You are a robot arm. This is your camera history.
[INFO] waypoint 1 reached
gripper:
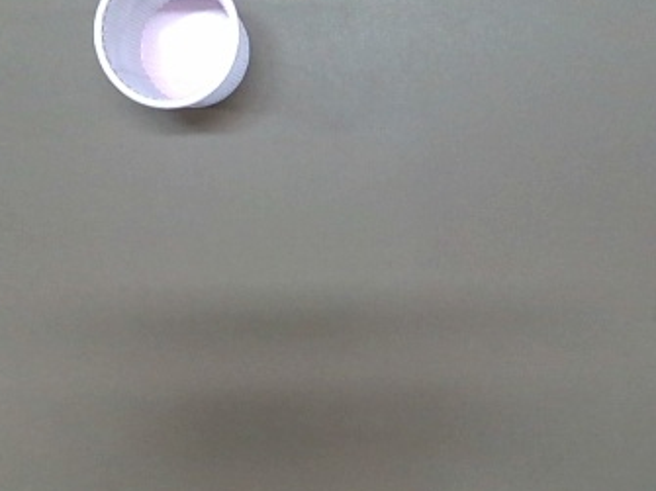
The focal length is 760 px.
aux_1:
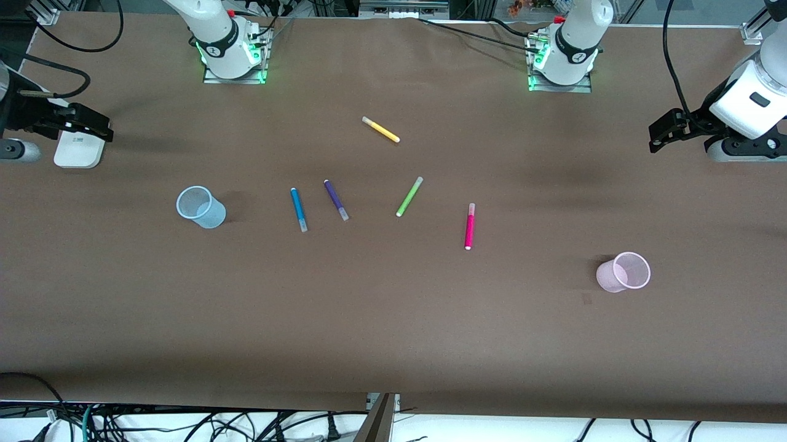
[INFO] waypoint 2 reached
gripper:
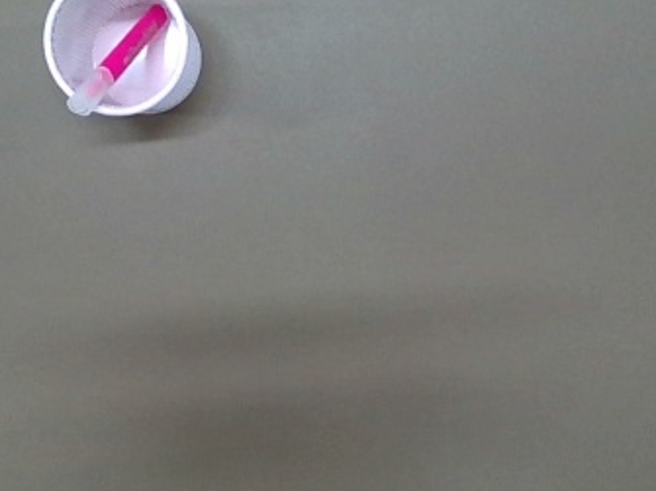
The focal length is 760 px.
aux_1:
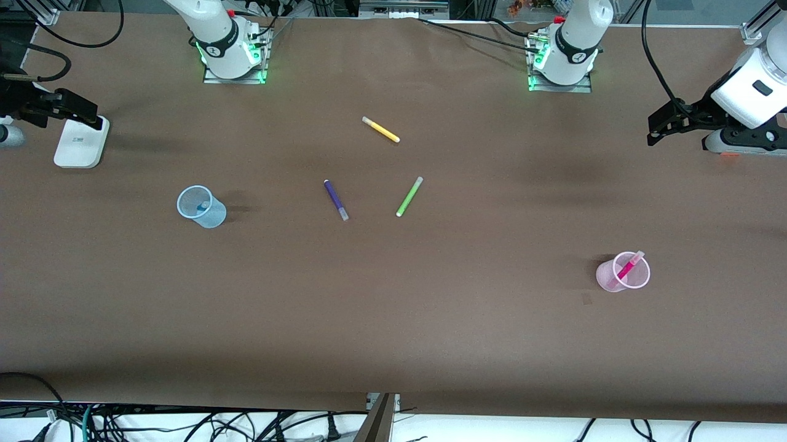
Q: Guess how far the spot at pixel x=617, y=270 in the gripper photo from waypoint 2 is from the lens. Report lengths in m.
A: 0.594
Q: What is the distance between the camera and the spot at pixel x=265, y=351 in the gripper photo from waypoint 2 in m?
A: 0.592
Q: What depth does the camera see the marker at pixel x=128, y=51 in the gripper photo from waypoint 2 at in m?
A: 0.493
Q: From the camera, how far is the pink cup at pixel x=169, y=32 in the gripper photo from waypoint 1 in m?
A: 0.547
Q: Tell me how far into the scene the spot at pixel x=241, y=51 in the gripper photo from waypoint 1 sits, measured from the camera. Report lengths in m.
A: 0.502
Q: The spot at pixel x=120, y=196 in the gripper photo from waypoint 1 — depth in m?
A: 0.566
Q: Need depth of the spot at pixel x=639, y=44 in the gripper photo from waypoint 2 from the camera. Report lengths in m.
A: 0.567
